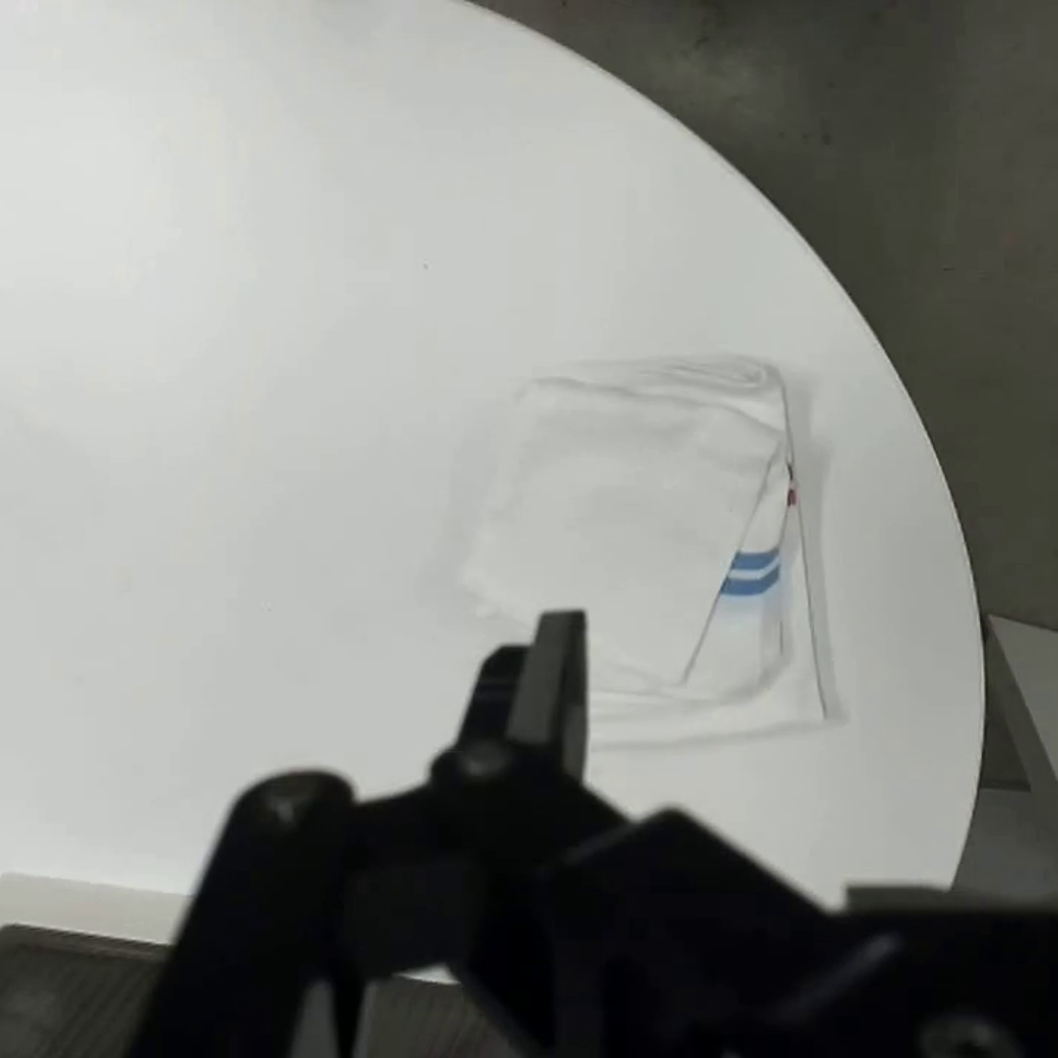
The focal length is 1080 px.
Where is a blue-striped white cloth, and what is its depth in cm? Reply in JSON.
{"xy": [751, 573], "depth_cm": 63.4}
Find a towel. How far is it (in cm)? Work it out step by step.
Position in the image: (629, 507)
Edges: (605, 364), (654, 743)
Span in pixels = √((654 − 605)² + (743 − 364)²) = 382 px
Physical span ≈ 24.3 cm
Depth = focal length × physical span ÷ span in pixels = 1080 × 24.3 ÷ 382 = 68.7 cm
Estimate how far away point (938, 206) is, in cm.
127.5
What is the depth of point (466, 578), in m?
0.67
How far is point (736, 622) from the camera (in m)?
0.65
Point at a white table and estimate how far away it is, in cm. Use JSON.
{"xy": [102, 515], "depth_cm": 68.5}
